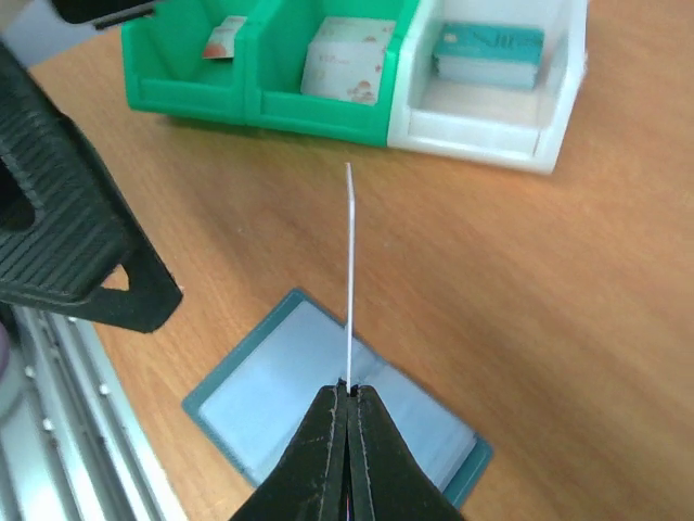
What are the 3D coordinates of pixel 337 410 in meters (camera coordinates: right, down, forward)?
(-0.001, 0.029, 0.079)

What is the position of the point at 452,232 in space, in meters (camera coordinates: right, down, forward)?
(0.079, -0.018, 0.310)

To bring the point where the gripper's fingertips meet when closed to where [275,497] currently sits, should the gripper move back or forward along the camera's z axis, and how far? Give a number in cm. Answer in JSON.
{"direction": "back", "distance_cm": 4.3}

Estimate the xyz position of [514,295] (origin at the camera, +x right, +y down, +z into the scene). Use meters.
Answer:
(0.112, 0.025, 0.280)

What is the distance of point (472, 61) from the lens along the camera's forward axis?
36.8cm

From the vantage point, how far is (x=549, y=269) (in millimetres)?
287

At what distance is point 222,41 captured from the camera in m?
0.44

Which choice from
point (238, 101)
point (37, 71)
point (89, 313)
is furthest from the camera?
point (37, 71)

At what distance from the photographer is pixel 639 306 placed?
0.27 metres

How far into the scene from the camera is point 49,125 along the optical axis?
78 millimetres

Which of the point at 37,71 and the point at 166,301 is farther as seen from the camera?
the point at 37,71

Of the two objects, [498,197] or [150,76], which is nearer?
[498,197]

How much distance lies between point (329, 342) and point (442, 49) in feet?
0.92

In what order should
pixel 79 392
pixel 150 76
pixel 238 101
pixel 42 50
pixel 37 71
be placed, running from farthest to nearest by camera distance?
1. pixel 42 50
2. pixel 37 71
3. pixel 150 76
4. pixel 238 101
5. pixel 79 392

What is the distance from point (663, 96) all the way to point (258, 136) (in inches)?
13.72

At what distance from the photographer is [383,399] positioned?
23.9 centimetres

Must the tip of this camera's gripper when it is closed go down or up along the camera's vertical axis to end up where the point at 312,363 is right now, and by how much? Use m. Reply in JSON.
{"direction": "down", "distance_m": 0.030}

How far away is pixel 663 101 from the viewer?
35.3 cm

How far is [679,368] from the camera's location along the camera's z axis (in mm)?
246

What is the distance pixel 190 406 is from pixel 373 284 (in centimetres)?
14.0

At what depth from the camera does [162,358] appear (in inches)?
11.21

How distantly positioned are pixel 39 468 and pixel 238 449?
0.422 ft

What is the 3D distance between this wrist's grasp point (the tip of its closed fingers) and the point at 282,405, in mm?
166

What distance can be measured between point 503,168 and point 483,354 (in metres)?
0.15

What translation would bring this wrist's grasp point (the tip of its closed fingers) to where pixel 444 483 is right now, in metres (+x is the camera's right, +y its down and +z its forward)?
(0.051, 0.082, 0.121)

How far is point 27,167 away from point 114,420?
0.803 feet
